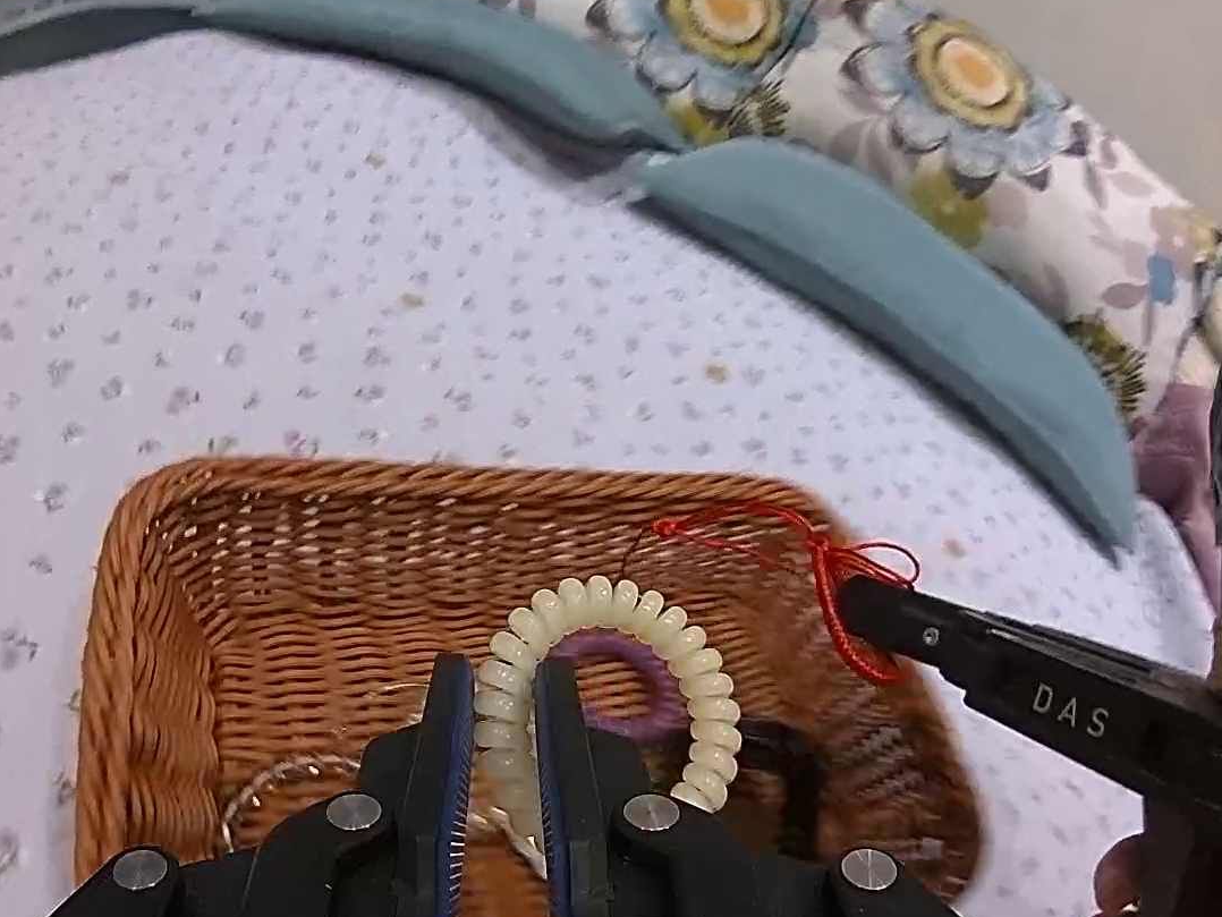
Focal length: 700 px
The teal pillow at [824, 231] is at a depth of 58.9 cm.
